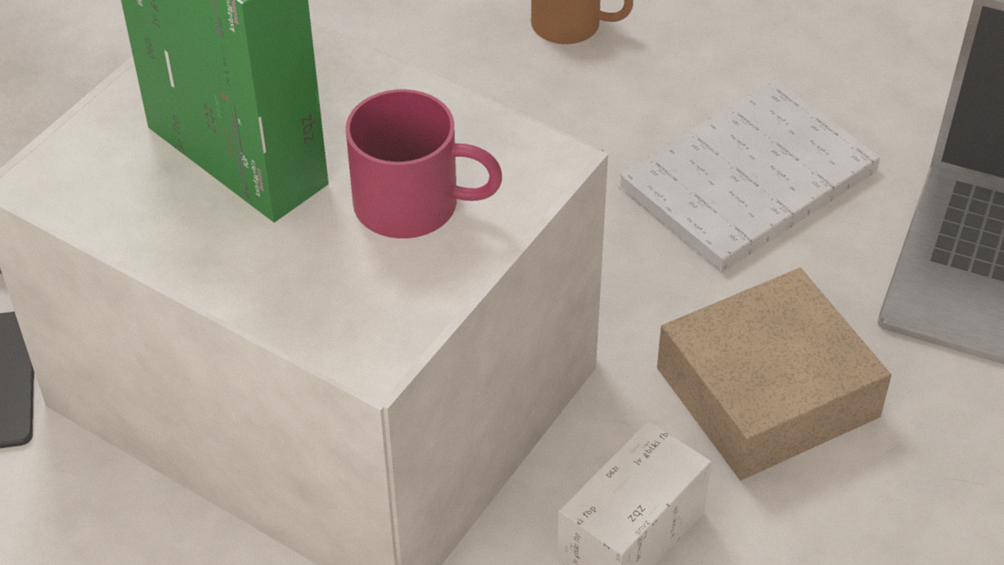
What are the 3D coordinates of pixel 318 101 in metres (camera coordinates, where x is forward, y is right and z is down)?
(1.290, -0.134, -0.132)

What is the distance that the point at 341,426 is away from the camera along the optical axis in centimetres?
126.3

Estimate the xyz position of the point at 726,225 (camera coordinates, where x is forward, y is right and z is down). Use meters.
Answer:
(1.666, 0.211, -0.053)

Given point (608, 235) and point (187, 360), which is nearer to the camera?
point (187, 360)

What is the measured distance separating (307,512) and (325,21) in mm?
679

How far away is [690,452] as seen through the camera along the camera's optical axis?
142.7 centimetres

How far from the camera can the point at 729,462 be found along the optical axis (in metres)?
1.503

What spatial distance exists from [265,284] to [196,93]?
149 millimetres

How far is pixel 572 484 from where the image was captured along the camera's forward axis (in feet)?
4.910

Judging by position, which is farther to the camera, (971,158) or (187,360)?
(971,158)

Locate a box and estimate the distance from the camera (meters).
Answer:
(772, 372), 1.497 meters

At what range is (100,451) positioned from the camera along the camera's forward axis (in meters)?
1.521

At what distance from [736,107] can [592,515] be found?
550 mm

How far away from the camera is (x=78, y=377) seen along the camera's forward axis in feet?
4.827

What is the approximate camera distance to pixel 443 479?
1.366m

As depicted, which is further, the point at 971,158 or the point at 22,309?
the point at 971,158

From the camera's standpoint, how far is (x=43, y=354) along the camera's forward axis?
148.1cm

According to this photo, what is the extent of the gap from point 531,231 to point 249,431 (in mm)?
265
